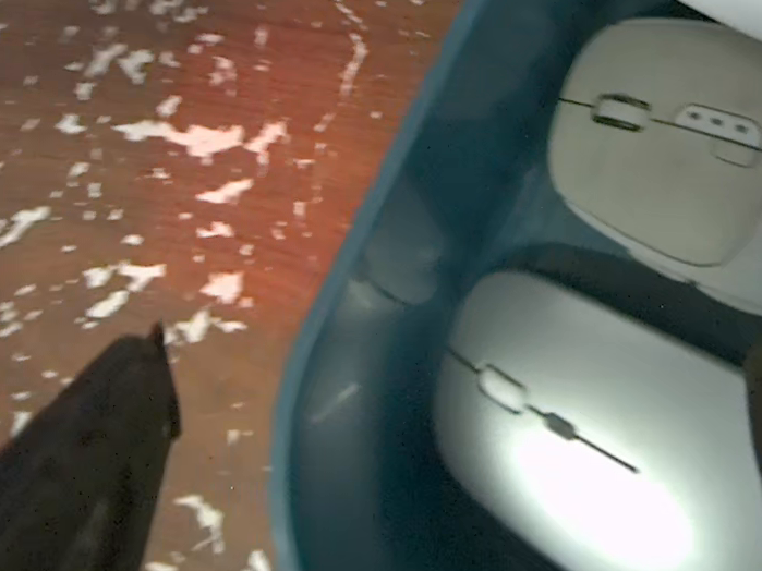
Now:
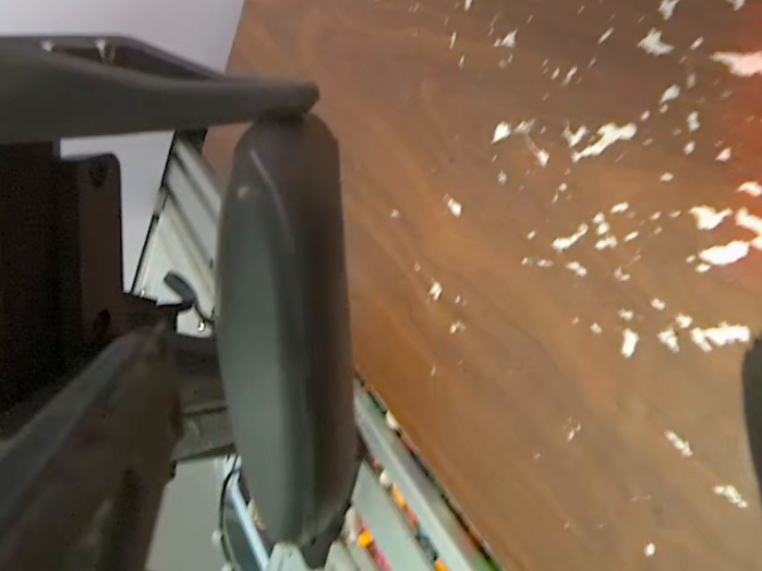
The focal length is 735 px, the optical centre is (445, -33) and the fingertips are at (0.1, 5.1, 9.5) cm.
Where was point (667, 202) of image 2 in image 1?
[67, 272]
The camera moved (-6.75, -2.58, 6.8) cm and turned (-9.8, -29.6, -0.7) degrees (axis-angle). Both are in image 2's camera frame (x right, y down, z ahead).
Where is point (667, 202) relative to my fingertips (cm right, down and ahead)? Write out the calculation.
In image 1: (67, 272)
Lens distortion: small
With the camera's turn undone = (67, 272) rotated by (9.8, 29.6, 0.7) degrees = (481, 105)
Disparity in x = 481 - 667 = -186 px
Pixels from centre = 481 - 445 = 36 px
Depth = (focal length · move right - pixels from centre · move ahead) / disparity = (735 · (-6.75) - 36 · 6.8) / (-186) = (-4961.25 - 244.8) / (-186) = -5206.05 / (-186) = 28.0 cm
Right of the camera ≈ 8.5 cm
Down from the camera ≈ 8.3 cm
Offset = (right, down, depth) - fingertips = (8.5, 8.3, 28.0) - (0.1, 5.1, 9.5) = (8.4, 3.2, 18.5) cm
If I closed now, would that point be between the fingertips? no
